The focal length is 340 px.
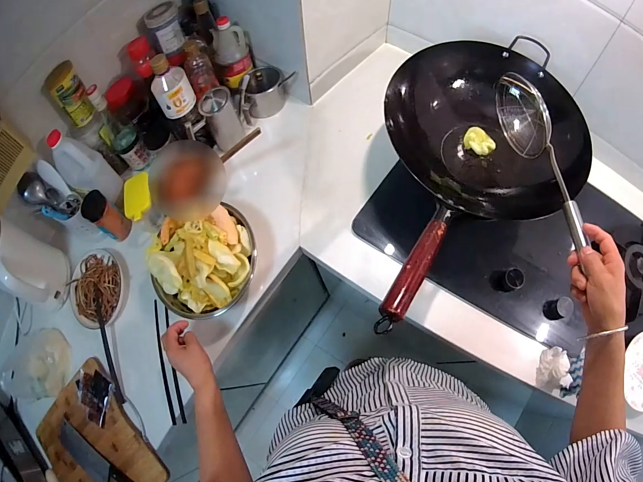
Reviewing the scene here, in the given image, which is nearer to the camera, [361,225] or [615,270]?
[615,270]

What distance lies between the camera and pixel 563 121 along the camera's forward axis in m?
0.456

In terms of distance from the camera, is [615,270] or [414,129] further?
[414,129]

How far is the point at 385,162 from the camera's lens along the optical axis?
28.62 inches

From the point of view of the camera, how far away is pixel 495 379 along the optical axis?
111.0 centimetres

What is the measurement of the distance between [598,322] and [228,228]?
556 millimetres

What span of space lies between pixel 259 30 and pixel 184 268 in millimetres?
561

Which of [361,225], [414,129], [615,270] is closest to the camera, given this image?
[615,270]

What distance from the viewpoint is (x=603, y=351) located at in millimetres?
272

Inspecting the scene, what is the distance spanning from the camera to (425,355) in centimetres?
120.0

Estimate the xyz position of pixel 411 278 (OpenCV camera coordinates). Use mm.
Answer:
(107, 45, 398)

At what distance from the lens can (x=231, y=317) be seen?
61.6cm

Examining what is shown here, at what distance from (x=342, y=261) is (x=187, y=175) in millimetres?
358

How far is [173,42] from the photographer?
2.181 feet

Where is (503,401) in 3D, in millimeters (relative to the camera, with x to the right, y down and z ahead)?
(697, 689, 1150)

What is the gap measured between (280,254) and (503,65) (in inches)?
23.90

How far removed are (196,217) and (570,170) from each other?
24.49 inches

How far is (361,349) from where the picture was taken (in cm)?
131.2

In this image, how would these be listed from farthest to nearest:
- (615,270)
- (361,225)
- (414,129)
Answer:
(361,225), (414,129), (615,270)

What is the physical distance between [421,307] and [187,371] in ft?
1.324

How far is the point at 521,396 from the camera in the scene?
1.100m

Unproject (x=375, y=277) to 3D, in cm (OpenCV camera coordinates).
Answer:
(9.6, 6.7, 61.0)
